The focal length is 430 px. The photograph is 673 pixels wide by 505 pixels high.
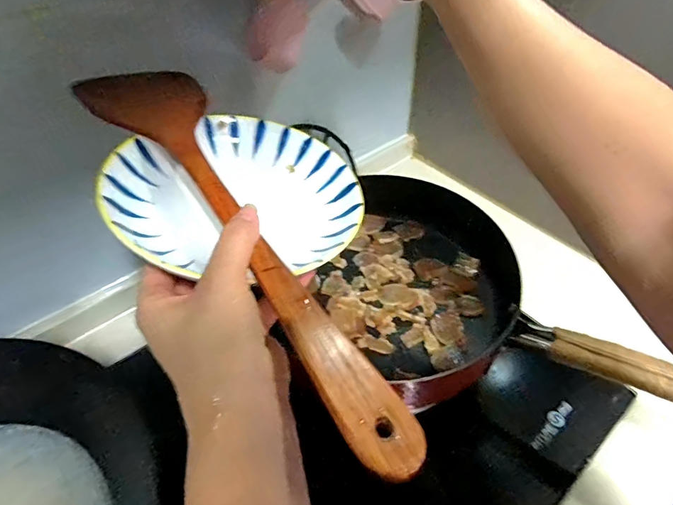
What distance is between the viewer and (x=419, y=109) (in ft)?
2.50

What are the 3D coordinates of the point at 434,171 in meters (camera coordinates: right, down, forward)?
(0.180, -0.148, 0.778)

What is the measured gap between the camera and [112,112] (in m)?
0.33

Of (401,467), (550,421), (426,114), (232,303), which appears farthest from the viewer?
(426,114)

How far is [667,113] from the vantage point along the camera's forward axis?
22.1 cm

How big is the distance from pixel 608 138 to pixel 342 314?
1.028 ft

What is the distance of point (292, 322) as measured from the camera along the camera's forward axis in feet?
0.76

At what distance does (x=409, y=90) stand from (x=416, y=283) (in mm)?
403

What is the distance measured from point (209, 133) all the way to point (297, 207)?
9.5cm

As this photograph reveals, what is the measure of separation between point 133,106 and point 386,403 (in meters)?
0.28

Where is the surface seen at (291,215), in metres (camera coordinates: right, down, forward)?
(-0.036, -0.030, 0.352)

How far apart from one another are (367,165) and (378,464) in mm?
688

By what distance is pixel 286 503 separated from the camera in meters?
0.21

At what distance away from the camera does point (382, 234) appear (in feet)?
1.82

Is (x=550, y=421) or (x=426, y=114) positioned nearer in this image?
(x=550, y=421)

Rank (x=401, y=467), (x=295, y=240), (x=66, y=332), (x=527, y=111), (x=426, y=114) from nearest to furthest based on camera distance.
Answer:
1. (x=401, y=467)
2. (x=527, y=111)
3. (x=295, y=240)
4. (x=66, y=332)
5. (x=426, y=114)

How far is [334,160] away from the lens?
361 millimetres

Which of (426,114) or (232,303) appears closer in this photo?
(232,303)

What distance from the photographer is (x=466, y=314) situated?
470 millimetres

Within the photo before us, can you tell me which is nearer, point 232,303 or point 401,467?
point 401,467

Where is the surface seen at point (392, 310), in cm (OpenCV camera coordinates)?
(6.3, 6.4, 48.1)

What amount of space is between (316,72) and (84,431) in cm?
49.3

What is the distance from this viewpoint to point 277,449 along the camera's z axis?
0.719 ft
